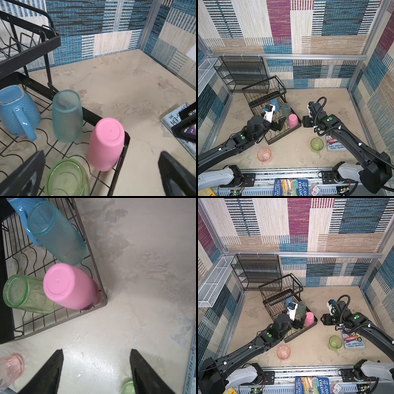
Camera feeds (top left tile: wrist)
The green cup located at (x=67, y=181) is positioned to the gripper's left.
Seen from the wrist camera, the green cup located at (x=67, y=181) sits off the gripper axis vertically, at 11.5 centimeters down.
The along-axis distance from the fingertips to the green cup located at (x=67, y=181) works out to 4.5 centimeters.
